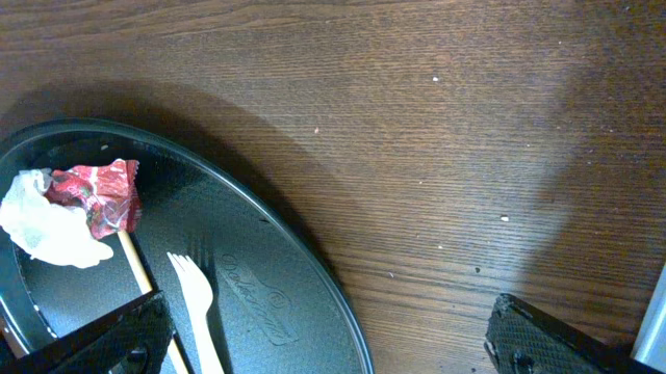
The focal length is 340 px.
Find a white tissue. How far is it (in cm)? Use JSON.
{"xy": [45, 226], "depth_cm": 24.0}
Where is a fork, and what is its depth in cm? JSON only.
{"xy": [198, 291], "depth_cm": 25.3}
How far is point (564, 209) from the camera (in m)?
0.162
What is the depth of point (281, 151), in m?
0.197
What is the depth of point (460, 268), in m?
0.189
